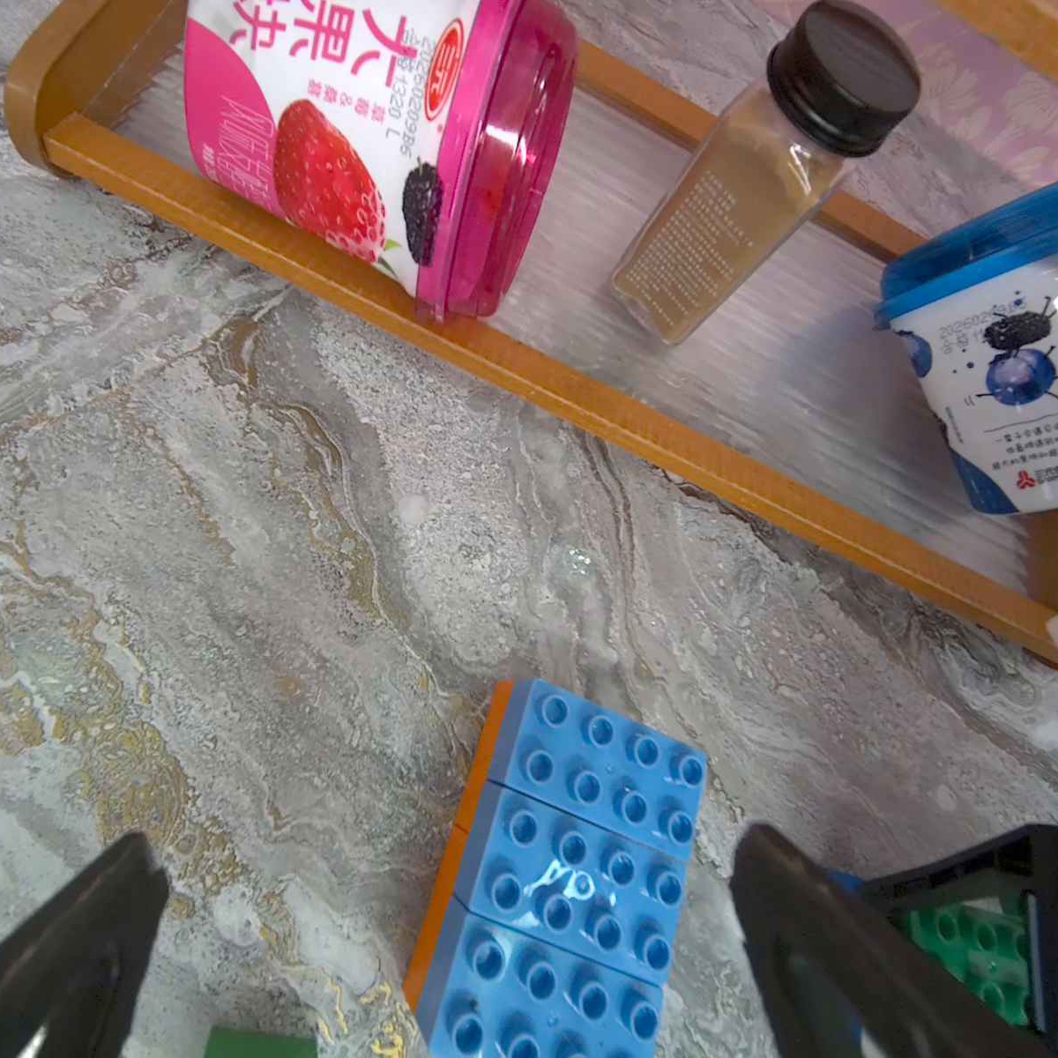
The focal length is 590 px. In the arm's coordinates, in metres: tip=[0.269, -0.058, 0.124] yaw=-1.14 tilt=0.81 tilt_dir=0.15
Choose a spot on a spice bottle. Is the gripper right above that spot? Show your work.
Spice bottle: pixel (753, 175)
Where the gripper would land: (357, 783)
Gap right in the image ~ 0.108 m
Gap up in the image ~ 0.176 m
Image right, in the arm's axes = (cos(yaw), sin(yaw)) = (cos(-1.14), sin(-1.14)) = (0.418, -0.909)
Image up, in the arm's axes = (-sin(yaw), cos(yaw)) = (0.909, 0.418)
Move = gap right * image right + gap up * image up = 0.108 * (0.418, -0.909) + 0.176 * (0.909, 0.418) = (0.205, -0.025) m
Target = tip + move = (0.269, -0.058) + (0.205, -0.025) = (0.474, -0.083) m
Distance to move = sqrt(0.205**2 + (-0.025)**2) = 0.207 m
Lined up (within 0.02 m)? 0.207 >= 0.02, so no
